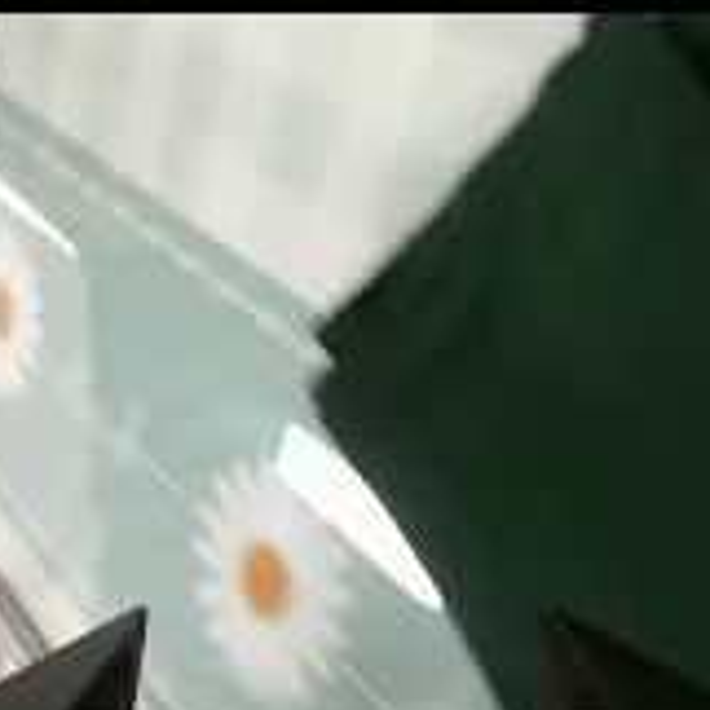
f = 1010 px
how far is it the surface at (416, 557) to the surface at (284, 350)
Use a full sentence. The distance separating the surface at (416, 557) and the surface at (284, 350) is roughly 10.8 centimeters.
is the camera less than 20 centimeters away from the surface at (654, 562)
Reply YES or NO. NO
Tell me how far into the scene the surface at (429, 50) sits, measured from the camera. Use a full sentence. The surface at (429, 50) sits 35.1 centimeters from the camera.
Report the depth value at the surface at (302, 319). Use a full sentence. From the viewpoint of this photo, the surface at (302, 319) is 41.9 centimeters away.
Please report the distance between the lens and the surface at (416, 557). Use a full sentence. Relative to the camera, the surface at (416, 557) sits at a depth of 37.8 centimeters.
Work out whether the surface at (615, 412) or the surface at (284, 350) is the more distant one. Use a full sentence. Of the pair the surface at (615, 412) and the surface at (284, 350), the one farther out is the surface at (284, 350).
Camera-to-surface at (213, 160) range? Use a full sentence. From where the picture was taken, the surface at (213, 160) is about 45.3 centimeters away.
